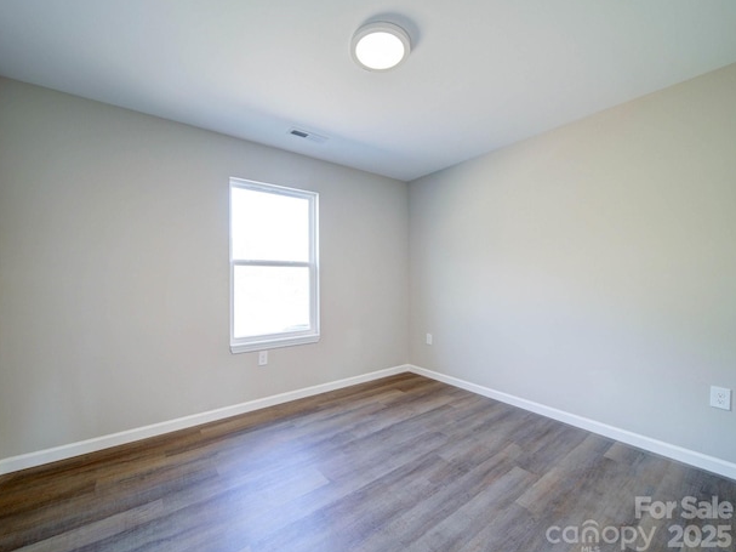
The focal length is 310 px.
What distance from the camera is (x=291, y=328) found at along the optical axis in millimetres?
3121

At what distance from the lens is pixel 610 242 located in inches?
90.0

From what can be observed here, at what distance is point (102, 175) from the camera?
2.19m

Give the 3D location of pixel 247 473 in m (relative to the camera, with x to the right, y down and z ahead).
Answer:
(-0.73, 1.20, 1.89)

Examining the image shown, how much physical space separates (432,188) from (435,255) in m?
0.80

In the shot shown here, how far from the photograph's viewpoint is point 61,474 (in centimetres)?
190

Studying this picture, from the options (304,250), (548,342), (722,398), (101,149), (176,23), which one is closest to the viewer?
(176,23)

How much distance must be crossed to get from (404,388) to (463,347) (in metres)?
0.78

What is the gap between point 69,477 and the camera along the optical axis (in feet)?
6.15

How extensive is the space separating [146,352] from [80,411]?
50cm

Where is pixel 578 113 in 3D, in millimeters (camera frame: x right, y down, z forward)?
(1616, -1241, 2332)

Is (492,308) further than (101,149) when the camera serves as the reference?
Yes

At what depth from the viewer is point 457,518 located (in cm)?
152

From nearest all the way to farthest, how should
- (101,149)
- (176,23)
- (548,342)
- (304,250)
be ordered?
(176,23)
(101,149)
(548,342)
(304,250)

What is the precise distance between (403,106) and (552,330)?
2198 mm

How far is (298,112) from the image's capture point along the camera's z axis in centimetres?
234

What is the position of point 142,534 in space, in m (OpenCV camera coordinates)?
(-1.05, 1.21, 1.46)

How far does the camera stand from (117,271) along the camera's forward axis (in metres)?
2.23

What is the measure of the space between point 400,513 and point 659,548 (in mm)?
1140

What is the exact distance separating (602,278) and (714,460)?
1248 mm

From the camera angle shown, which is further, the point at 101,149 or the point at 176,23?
the point at 101,149

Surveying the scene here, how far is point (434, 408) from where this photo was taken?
9.23 feet

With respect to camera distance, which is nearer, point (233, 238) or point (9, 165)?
point (9, 165)
